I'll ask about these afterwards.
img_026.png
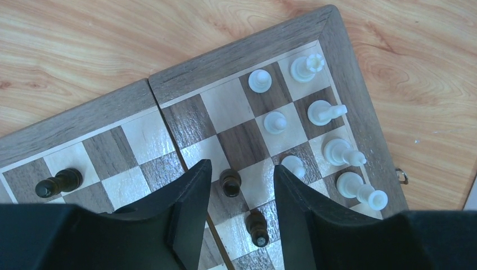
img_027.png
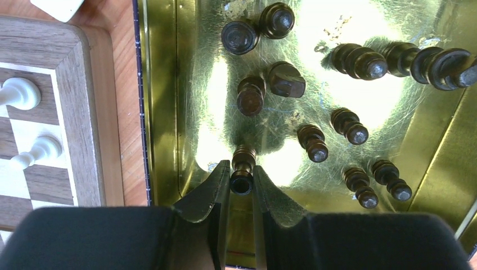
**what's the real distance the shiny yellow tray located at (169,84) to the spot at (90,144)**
roughly 6.4 cm

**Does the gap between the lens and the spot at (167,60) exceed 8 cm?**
Yes

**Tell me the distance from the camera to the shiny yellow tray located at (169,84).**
It's 13.3 cm away.

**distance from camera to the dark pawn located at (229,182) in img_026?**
Approximately 15.4 cm.

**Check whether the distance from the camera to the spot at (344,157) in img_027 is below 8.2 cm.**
No

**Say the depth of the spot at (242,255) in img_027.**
Its depth is about 14.7 cm.

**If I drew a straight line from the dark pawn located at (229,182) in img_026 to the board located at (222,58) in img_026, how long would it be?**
Around 8.4 cm, point to point.

